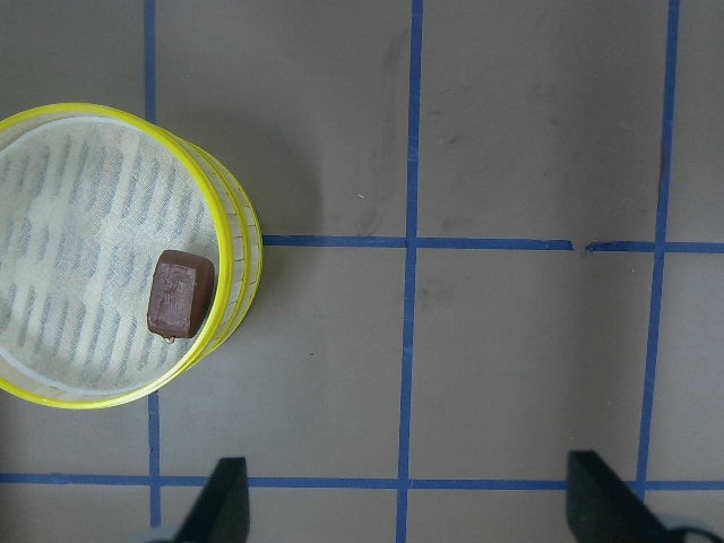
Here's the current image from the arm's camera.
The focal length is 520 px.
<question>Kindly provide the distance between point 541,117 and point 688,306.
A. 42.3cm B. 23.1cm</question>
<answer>B.</answer>
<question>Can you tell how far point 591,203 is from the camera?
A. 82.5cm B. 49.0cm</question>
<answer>B.</answer>
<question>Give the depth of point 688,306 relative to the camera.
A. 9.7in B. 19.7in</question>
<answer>B.</answer>
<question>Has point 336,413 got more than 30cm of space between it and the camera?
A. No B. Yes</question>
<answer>B.</answer>
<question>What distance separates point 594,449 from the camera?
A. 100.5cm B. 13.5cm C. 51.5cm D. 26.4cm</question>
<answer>C.</answer>
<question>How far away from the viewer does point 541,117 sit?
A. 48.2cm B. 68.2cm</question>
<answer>A.</answer>
